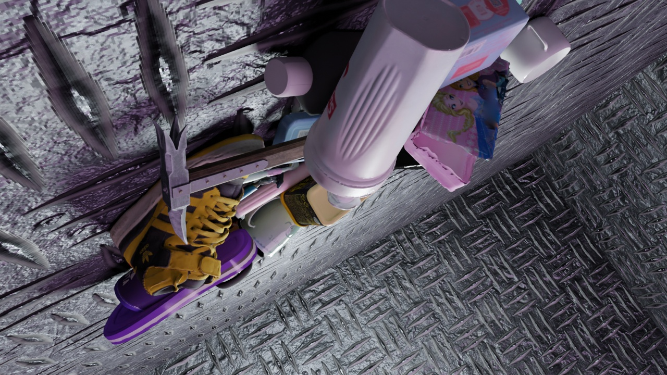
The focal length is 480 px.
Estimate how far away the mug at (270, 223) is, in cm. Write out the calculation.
Opposite edges: (261, 255), (300, 227)
Physical size across the view ≈ 8.4 cm
Apparent size = sqrt((300 - 261)^2 + (255 - 227)^2) = 48 px
Distance from the camera = focal length * physical size / apparent size = 480 * 8.4 / 48 = 84.0 cm
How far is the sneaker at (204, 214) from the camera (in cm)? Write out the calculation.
Opposite edges: (121, 253), (264, 144)
Physical size across the view ≈ 21.5 cm
Apparent size = sqrt((264 - 121)^2 + (253 - 144)^2) = 180 px
Distance from the camera = focal length * physical size / apparent size = 480 * 21.5 / 180 = 57.3 cm
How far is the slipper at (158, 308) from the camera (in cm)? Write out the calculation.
Opposite edges: (103, 332), (253, 241)
Physical size across the view ≈ 27.6 cm
Apparent size = sqrt((253 - 103)^2 + (332 - 241)^2) = 175 px
Distance from the camera = focal length * physical size / apparent size = 480 * 27.6 / 175 = 75.7 cm
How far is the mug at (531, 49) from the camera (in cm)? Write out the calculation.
Opposite edges: (509, 71), (560, 29)
Physical size across the view ≈ 10.5 cm
Apparent size = sqrt((560 - 509)^2 + (71 - 29)^2) = 66 px
Distance from the camera = focal length * physical size / apparent size = 480 * 10.5 / 66 = 76.4 cm
